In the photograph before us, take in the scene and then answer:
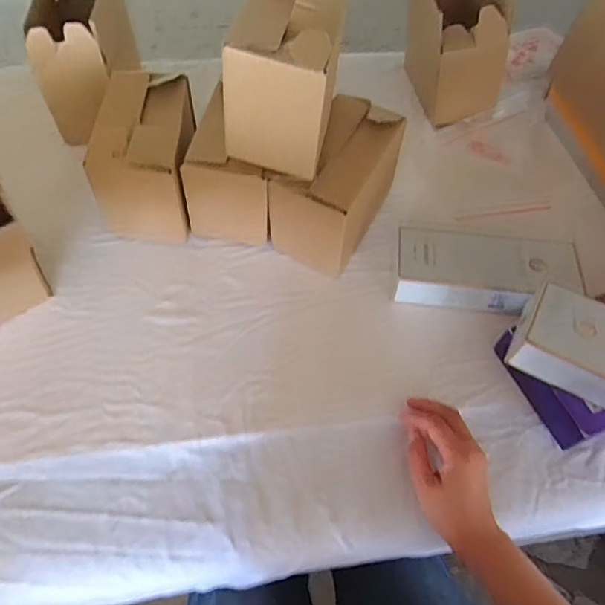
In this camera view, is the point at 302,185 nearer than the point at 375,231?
Yes

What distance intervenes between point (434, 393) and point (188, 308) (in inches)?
11.53

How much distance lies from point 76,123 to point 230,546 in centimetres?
57.6

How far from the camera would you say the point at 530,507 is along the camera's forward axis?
1.586 feet

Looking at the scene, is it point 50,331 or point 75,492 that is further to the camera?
point 50,331

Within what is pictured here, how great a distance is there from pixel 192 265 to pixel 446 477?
1.228ft

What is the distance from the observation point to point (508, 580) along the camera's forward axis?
16.13 inches

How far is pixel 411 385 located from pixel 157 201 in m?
0.356

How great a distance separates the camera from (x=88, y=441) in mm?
490

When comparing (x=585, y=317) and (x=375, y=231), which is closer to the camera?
(x=585, y=317)

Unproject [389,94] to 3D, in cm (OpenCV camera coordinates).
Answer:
(14.0, -33.8, 79.5)

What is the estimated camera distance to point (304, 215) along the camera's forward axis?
0.548m

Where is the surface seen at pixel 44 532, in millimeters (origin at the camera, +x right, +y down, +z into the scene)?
(-237, 211, 449)

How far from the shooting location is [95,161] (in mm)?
538

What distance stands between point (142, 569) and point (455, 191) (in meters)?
0.620

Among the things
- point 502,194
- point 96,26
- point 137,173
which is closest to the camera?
point 137,173

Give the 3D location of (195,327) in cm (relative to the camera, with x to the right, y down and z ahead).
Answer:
(-12.1, 2.8, 55.8)

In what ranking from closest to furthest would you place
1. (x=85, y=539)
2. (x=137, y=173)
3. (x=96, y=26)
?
(x=85, y=539) → (x=137, y=173) → (x=96, y=26)

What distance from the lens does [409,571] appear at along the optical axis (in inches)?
21.32

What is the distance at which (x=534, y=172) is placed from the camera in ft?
2.389

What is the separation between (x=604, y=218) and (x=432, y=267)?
30.2 cm

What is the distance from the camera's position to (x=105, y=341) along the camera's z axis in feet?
1.787

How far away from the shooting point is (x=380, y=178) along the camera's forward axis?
58.6cm
